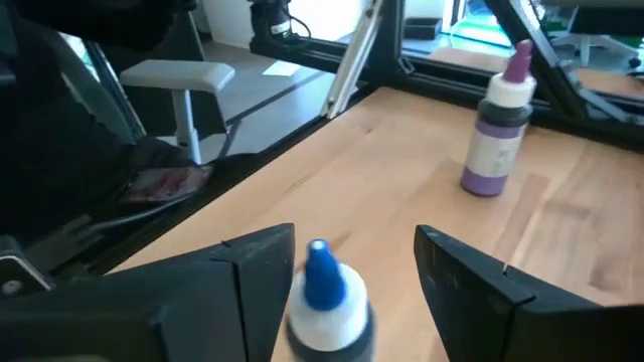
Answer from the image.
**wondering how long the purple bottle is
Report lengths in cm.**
12.0 centimeters

